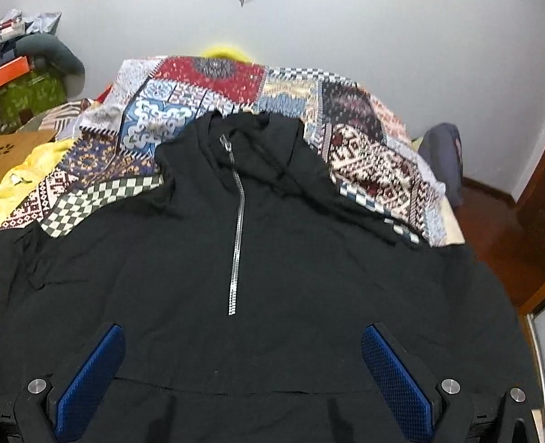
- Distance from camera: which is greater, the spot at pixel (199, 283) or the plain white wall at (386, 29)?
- The more distant is the plain white wall at (386, 29).
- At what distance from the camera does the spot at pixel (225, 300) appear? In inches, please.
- Roughly 8.7 in.
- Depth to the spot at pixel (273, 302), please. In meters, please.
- 0.224 m.
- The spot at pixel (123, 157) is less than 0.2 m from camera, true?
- Nope
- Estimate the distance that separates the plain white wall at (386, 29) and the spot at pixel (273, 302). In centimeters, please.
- 138.8 cm
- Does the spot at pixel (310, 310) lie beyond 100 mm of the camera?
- Yep
